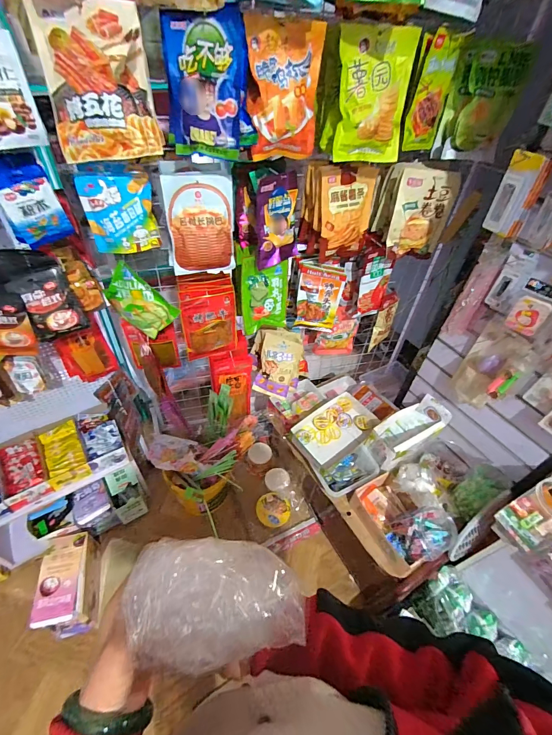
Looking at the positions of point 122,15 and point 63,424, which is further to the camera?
point 63,424

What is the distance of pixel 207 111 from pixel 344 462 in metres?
1.018

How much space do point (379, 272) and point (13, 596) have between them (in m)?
1.604

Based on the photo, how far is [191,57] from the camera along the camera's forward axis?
25.20 inches

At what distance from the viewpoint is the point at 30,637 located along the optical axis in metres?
1.054

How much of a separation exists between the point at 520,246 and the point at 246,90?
68.8 cm

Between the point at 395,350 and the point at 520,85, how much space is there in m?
1.032

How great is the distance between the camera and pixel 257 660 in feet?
1.124

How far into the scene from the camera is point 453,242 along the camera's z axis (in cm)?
117.1

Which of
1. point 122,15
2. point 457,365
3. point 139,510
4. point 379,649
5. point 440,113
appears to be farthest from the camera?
point 139,510

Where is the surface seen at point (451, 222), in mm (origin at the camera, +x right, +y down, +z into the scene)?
(587, -486, 1139)

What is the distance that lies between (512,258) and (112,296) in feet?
3.315

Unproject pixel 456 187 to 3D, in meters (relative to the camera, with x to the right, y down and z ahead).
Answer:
(0.492, -0.493, 0.929)

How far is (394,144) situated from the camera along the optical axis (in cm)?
80.1

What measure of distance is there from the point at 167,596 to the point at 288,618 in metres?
0.102

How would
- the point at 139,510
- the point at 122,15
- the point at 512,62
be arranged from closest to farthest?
the point at 122,15 → the point at 512,62 → the point at 139,510

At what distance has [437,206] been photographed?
0.949 meters

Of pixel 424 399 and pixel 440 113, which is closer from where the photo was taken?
pixel 440 113

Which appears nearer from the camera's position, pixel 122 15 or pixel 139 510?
pixel 122 15

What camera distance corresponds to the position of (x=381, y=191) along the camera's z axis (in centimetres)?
102.8

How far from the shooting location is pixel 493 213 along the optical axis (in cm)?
73.9

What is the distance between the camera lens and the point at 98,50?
566 millimetres

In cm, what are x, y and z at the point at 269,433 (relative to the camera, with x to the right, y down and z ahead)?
(-2.9, 30.2, 156.0)
